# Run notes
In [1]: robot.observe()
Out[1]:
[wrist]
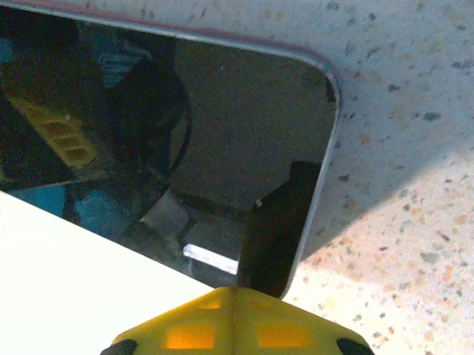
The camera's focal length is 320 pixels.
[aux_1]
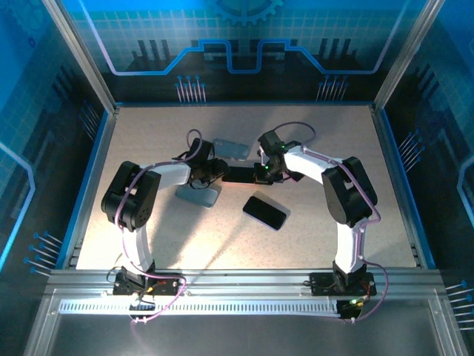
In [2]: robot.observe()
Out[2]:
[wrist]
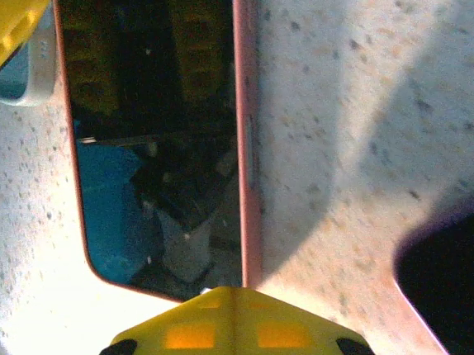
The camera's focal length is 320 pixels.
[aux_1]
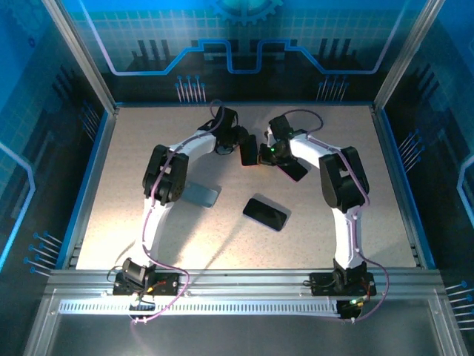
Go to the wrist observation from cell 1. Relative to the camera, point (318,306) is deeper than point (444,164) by 2 cm.
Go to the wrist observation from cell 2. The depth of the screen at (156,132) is 10 cm.
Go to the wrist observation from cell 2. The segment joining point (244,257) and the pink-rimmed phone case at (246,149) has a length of 3 cm.
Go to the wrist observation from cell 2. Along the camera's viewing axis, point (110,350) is 6 cm out.
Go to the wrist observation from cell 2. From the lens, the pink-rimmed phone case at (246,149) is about 9 cm away.
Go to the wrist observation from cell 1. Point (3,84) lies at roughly 12 cm from the camera.
